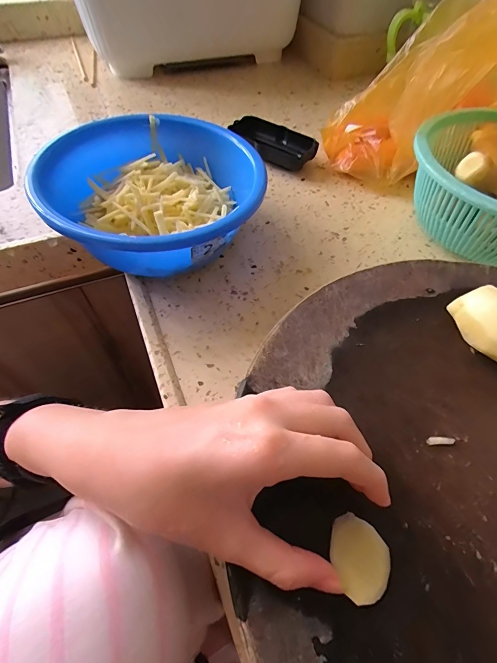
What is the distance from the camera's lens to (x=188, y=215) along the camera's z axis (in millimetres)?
314

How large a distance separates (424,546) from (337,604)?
0.166ft

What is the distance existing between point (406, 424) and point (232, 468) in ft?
0.395

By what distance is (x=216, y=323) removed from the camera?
28.6 centimetres

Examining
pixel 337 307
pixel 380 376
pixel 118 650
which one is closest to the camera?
pixel 118 650

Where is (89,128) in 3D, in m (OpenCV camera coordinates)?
(-0.156, -0.198, 0.329)

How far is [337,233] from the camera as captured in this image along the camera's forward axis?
0.358 meters

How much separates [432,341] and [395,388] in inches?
1.93

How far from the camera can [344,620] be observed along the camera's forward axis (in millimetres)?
146

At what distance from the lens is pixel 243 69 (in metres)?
0.583

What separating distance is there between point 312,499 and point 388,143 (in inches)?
14.72

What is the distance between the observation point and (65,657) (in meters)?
0.127

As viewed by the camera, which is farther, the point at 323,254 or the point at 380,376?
the point at 323,254

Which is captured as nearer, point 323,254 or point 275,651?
point 275,651

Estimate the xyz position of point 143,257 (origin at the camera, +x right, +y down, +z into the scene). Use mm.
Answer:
(-80, -56, 258)

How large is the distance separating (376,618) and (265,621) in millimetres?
49

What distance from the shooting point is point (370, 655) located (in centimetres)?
14.0

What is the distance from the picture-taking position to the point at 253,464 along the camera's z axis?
0.130 m

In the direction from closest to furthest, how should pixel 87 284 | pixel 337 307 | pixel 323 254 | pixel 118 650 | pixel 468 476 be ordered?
pixel 118 650, pixel 468 476, pixel 337 307, pixel 323 254, pixel 87 284

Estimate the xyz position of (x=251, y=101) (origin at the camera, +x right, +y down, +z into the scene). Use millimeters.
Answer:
(5, -364, 533)

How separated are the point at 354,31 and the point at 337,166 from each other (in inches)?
13.95

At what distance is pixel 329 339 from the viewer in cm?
23.0

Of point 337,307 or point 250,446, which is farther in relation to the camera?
point 337,307
